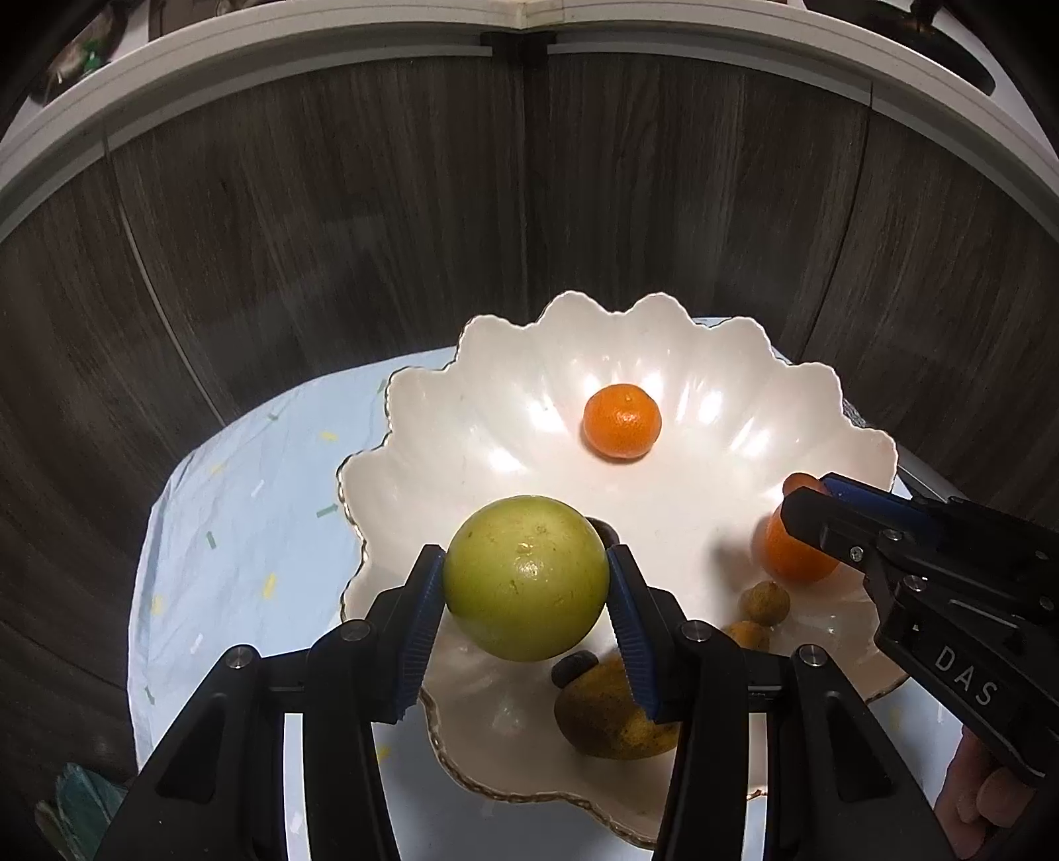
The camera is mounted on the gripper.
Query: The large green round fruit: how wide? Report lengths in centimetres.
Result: 4.3 centimeters.
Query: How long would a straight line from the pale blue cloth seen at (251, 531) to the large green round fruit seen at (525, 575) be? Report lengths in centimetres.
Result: 20.9 centimeters.
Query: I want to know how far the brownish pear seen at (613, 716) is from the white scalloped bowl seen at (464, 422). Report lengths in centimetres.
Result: 16.5 centimeters.
